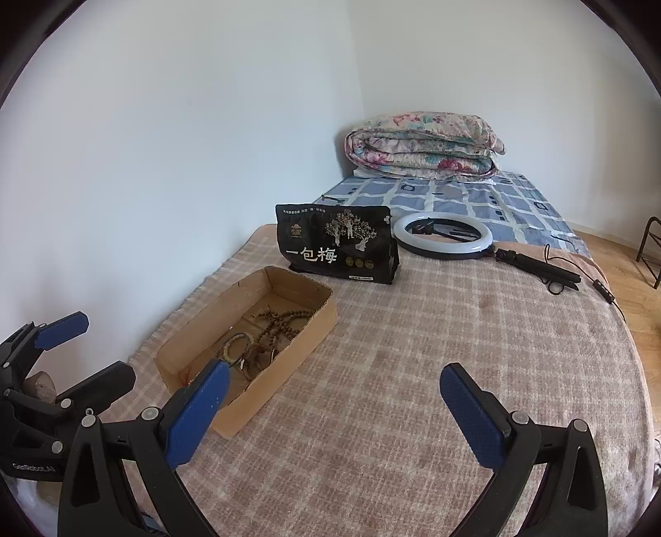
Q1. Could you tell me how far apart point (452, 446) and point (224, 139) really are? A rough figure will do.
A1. 76 centimetres

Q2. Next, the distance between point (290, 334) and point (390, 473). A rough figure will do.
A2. 24 centimetres

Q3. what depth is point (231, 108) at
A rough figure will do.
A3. 52 centimetres

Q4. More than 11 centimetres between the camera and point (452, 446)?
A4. yes

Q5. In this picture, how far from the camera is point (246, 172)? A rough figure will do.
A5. 64 centimetres

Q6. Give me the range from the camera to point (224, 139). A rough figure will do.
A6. 54 centimetres

